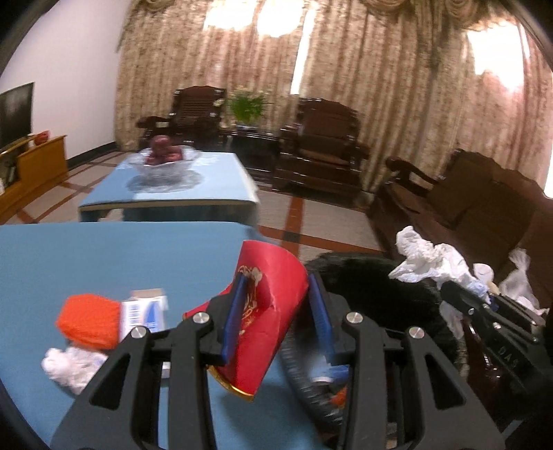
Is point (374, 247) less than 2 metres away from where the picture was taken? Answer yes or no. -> yes
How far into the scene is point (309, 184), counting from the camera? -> Its depth is about 1.93 metres.
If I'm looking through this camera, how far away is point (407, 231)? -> The camera is 0.16 metres from point (407, 231).
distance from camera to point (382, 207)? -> Roughly 1.57 metres from the viewpoint.
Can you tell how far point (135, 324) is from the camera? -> Estimated at 0.19 metres.
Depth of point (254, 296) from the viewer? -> Looks like 0.11 metres.
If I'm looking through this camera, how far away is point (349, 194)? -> 1.92 metres or so.
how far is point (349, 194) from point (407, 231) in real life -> Close to 1.87 metres.
